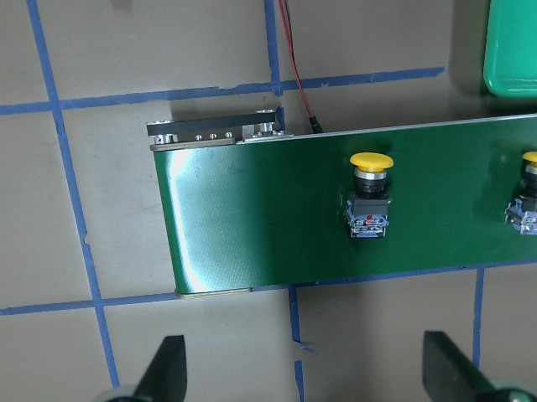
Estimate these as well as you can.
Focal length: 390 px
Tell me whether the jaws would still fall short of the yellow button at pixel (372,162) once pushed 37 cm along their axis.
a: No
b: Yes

a

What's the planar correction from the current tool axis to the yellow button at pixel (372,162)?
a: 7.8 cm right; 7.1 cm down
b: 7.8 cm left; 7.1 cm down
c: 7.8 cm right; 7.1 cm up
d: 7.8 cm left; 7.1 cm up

c

